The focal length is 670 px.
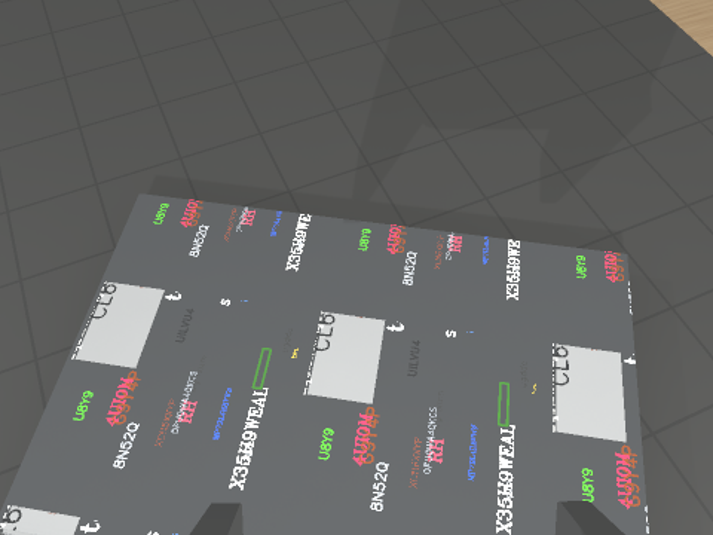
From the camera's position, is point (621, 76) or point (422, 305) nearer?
point (422, 305)

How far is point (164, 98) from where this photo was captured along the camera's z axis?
33.8 cm

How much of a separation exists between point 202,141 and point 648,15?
25.5 centimetres

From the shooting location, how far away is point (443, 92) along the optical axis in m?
0.34

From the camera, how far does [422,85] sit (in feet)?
1.12

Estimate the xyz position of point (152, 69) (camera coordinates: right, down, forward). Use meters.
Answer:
(-0.107, -0.104, 0.350)

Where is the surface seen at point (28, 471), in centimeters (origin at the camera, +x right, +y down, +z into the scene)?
(-11.0, 6.9, 22.3)

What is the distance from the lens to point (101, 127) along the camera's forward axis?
327mm

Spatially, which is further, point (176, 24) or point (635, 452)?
point (176, 24)

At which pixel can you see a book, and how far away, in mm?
(337, 393), 239 mm

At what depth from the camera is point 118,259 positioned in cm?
27.1

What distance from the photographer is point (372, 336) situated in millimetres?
252

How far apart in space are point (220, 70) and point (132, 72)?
4.6 cm

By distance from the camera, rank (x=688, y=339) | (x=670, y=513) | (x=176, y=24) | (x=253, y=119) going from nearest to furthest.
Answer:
(x=670, y=513) < (x=688, y=339) < (x=253, y=119) < (x=176, y=24)

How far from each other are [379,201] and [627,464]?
147 mm

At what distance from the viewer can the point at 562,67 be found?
0.35 m

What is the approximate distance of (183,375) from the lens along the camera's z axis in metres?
0.24

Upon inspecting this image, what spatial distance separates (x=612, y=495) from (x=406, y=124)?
19.1 cm
